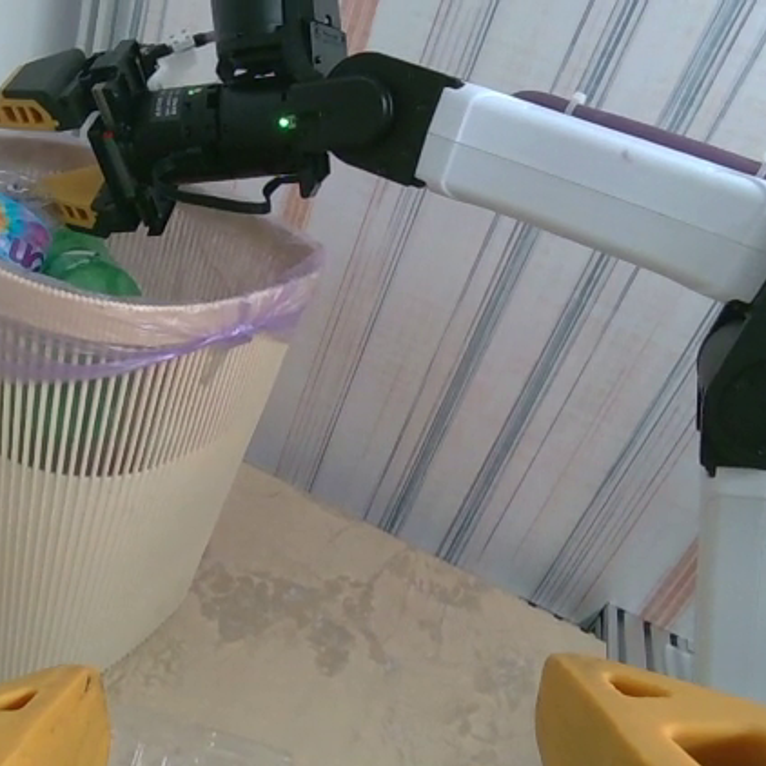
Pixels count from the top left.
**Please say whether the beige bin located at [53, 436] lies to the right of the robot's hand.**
no

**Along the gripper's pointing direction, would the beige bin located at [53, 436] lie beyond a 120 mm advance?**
yes

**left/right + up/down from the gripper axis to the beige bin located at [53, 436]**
128 mm to the left and 82 mm down

